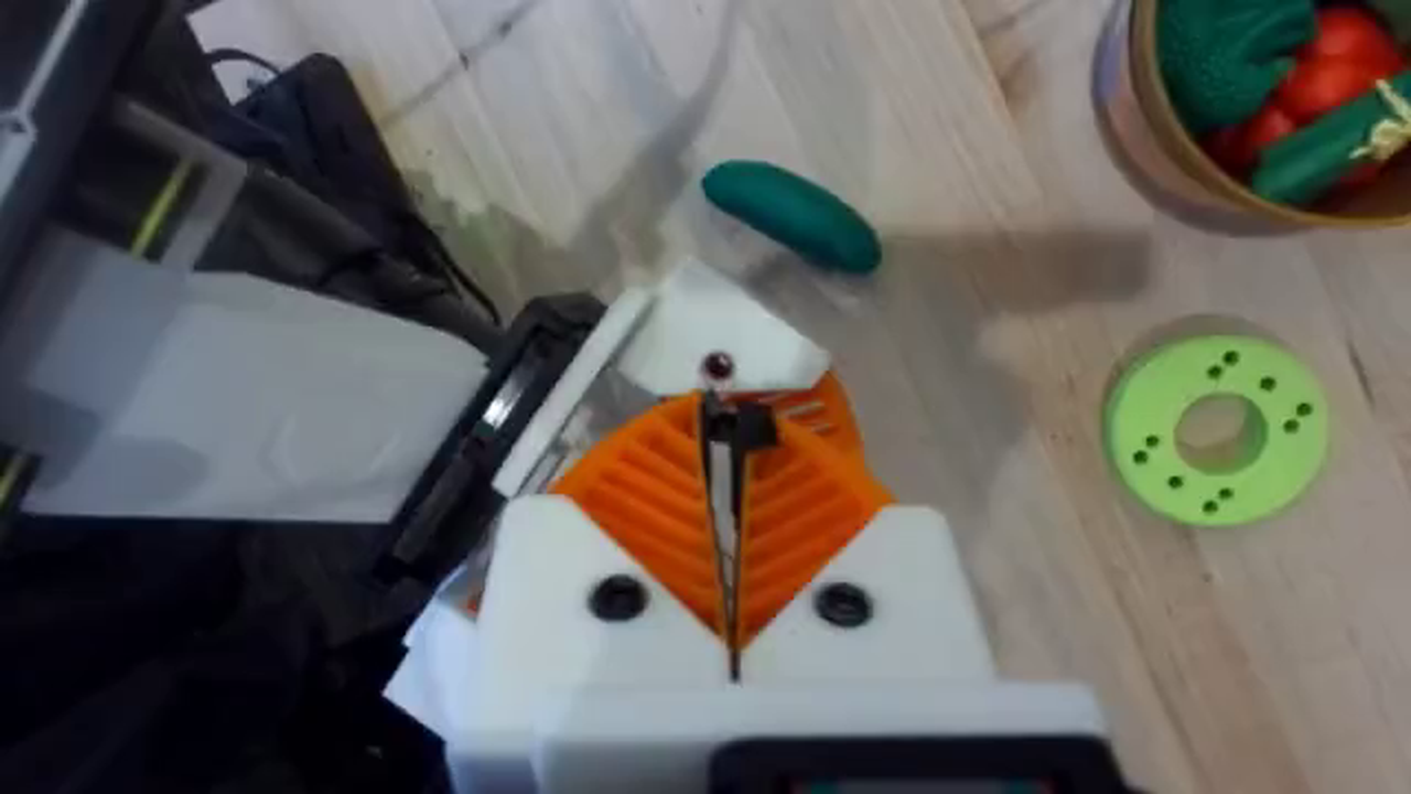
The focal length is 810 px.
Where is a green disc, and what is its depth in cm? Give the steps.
Pixel: (1226, 484)
Edge pixels: (1215, 336), (1215, 526)
Apparent size = 526 - 336 = 190 px
Real size ~ 8.6 cm
Distance = focal length * real size / apparent size = 810 * 8.6 / 190 = 36.7 cm
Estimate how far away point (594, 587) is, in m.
0.14
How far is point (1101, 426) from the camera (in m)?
0.38
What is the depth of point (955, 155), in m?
0.38
